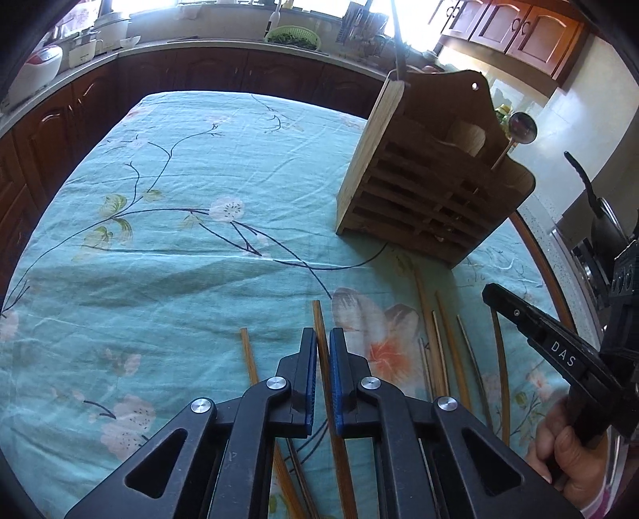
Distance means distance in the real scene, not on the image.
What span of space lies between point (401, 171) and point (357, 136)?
0.246 metres

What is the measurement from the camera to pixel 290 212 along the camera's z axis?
8.22 inches

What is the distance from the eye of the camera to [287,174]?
23.9cm

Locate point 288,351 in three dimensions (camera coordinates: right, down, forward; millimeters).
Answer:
(-21, 47, 144)

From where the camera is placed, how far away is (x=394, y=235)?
21.2 cm

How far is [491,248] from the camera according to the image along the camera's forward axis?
31.1cm

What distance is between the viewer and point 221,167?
216 mm

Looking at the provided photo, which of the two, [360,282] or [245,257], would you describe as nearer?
[245,257]

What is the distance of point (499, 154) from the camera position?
0.566ft

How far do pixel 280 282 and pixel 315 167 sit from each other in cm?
15.8

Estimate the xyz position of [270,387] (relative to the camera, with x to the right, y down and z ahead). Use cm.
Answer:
(-1.8, 3.9, 7.5)

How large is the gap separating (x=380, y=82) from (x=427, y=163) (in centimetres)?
116.3

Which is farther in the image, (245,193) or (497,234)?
(497,234)

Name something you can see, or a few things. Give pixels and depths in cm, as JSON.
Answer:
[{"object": "worktop", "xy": [180, 260], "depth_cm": 15.0}]

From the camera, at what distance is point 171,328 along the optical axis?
125mm

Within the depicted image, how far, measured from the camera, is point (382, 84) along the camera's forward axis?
92.0cm

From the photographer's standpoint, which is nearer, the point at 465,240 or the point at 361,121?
the point at 465,240

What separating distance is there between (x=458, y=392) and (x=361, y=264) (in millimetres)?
137
